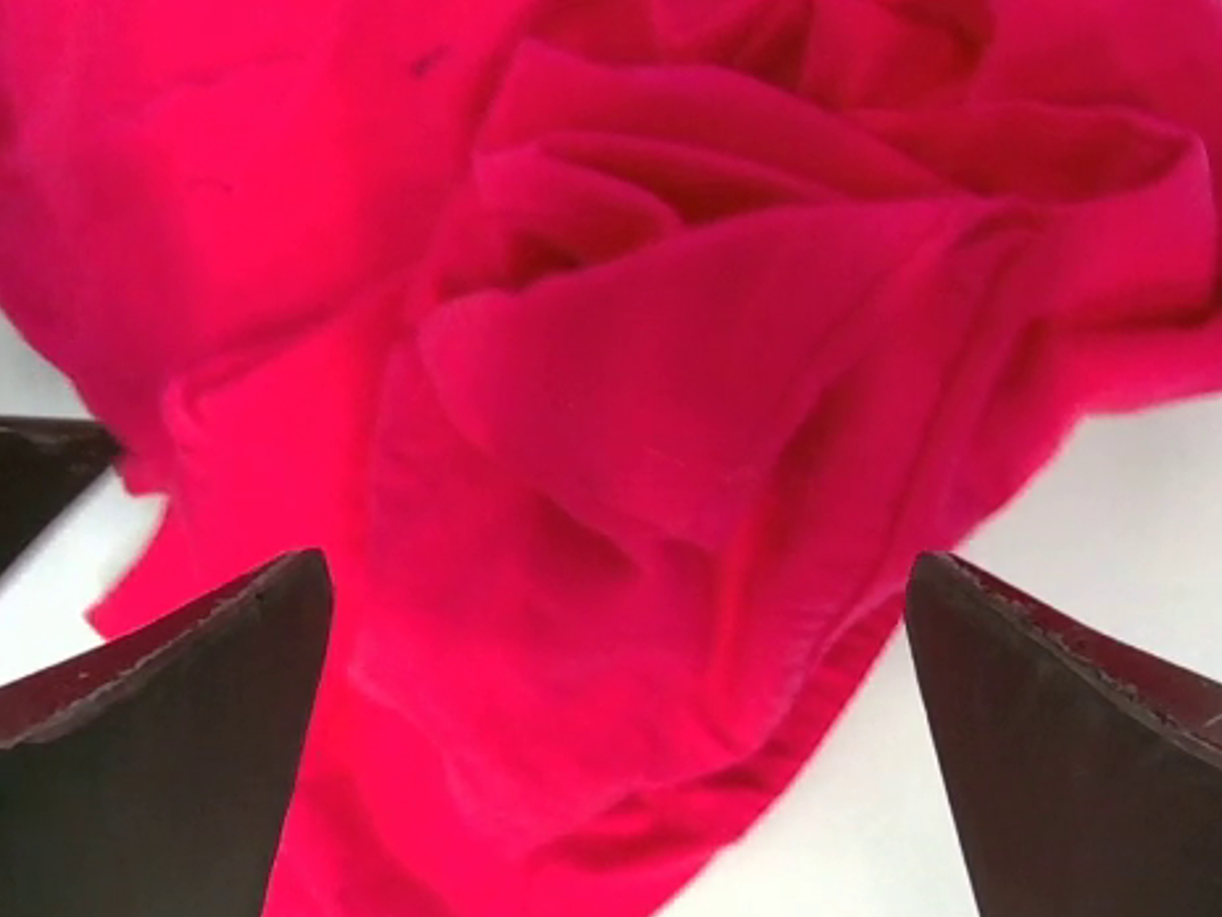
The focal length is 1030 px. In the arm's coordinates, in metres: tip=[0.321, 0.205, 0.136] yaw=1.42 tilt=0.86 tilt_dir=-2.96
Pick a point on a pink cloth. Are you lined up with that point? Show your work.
Pink cloth: at (601, 230)
Spot straight below the gripper: (710, 530)
Error right in the picture: about -0.022 m
Error up in the picture: about 0.056 m
Picture right, in the arm's axes = (cos(yaw), sin(yaw)) = (cos(1.42), sin(1.42)) = (0.150, 0.989)
Picture up, in the arm's axes = (-sin(yaw), cos(yaw)) = (-0.989, 0.150)
Move = error right * picture right + error up * picture up = -0.022 * (0.150, 0.989) + 0.056 * (-0.989, 0.150) = (-0.059, -0.013) m
New position = tip + move = (0.321, 0.205) + (-0.059, -0.013) = (0.262, 0.192) m
Distance to move = sqrt((-0.059)^2 + (-0.013)^2) = 0.060 m
Lined up (within 0.02 m)? 0.060 >= 0.02, so no
